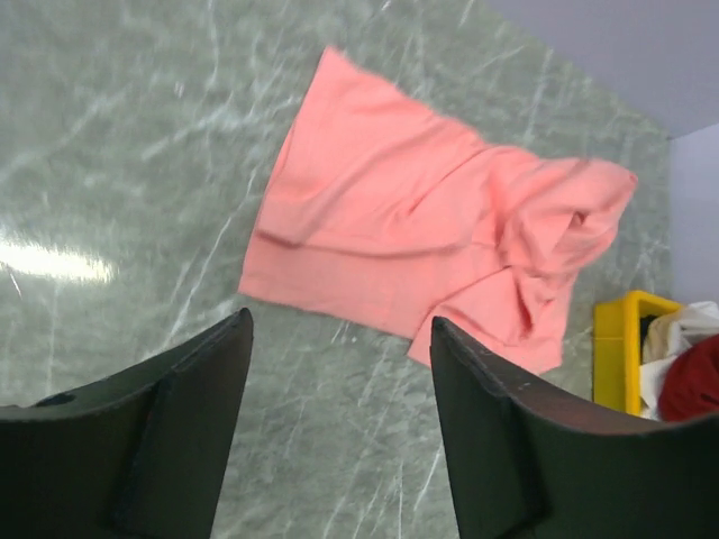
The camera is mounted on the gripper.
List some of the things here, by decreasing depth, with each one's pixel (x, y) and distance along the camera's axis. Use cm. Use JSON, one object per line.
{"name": "yellow plastic bin", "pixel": [617, 359], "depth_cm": 55.4}
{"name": "white cloth", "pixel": [669, 336], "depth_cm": 53.9}
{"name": "red cloth", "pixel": [690, 389], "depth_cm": 49.8}
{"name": "pink cloth", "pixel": [382, 210], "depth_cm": 43.4}

